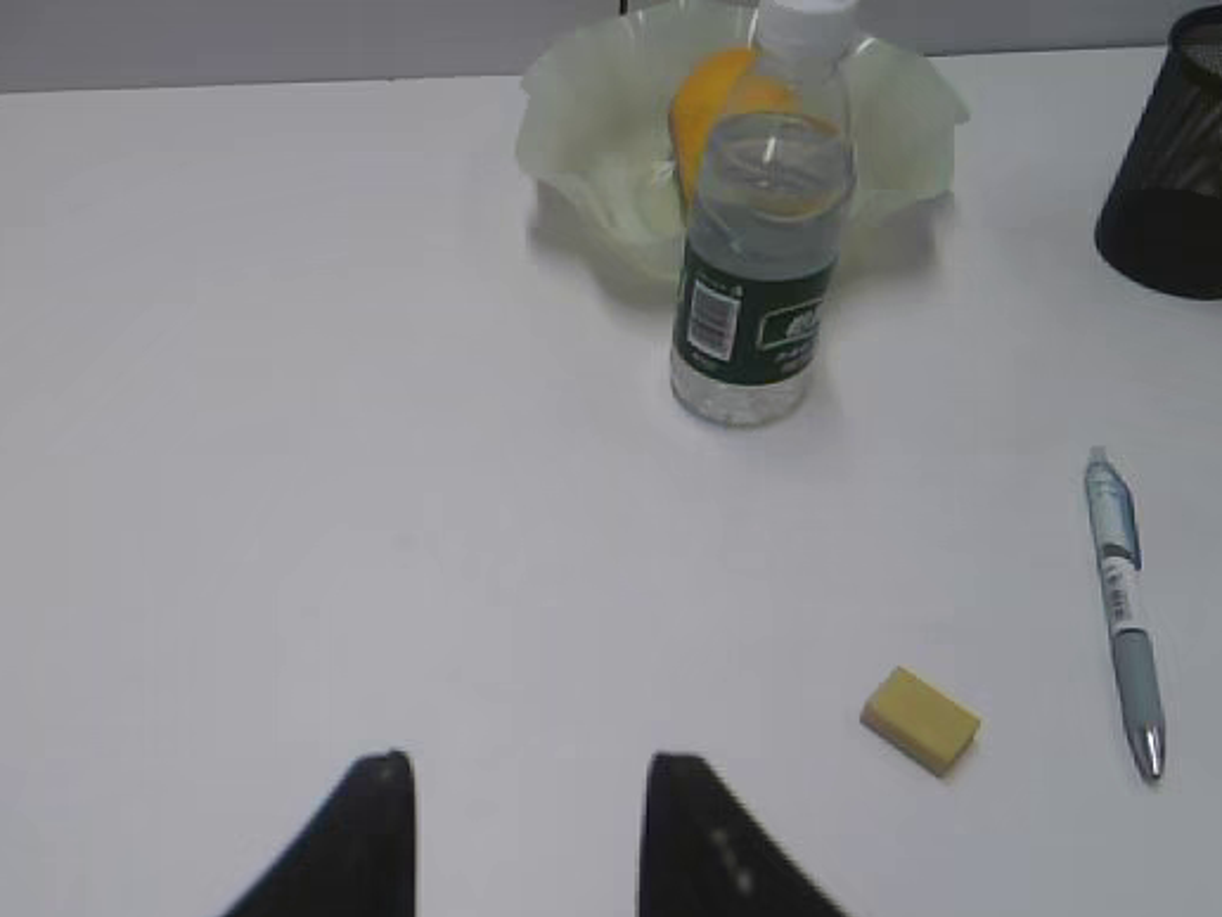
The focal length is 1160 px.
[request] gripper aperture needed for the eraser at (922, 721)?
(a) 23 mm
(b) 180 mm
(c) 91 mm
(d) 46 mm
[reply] a
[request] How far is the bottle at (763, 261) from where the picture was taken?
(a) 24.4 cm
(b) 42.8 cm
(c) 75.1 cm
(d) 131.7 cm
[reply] b
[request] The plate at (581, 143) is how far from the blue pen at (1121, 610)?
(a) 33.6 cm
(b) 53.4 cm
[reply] a
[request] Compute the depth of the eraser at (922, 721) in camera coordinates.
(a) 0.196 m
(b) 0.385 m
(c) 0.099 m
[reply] b
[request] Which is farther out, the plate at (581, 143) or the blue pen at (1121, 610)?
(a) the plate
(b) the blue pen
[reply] a
